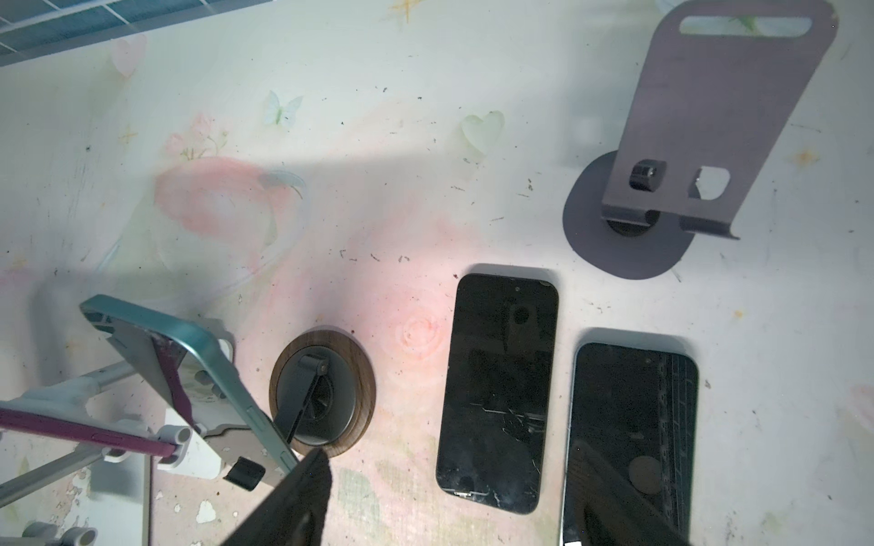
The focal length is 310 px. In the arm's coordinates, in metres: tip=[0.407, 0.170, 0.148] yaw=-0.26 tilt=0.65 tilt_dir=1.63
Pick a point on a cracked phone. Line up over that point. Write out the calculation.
Cracked phone: pixel (493, 427)
Spot straight below the gripper: (484, 388)
Gap right in the image ~ 0.005 m
Gap up in the image ~ -0.024 m
Image right, in the arm's axes = (cos(yaw), sin(yaw)) = (cos(-0.26), sin(-0.26)) = (0.966, -0.257)
Image up, in the arm's axes = (-sin(yaw), cos(yaw)) = (0.257, 0.966)
Move = gap right * image right + gap up * image up = 0.005 * (0.966, -0.257) + (-0.024) * (0.257, 0.966) = (-0.001, -0.024) m
Goal = tip + move = (0.407, 0.170) + (-0.001, -0.024) = (0.406, 0.146) m
Distance to move = sqrt((-0.001)**2 + (-0.024)**2) = 0.024 m
Lined up already (within 0.02 m)? 0.024 >= 0.02, so no
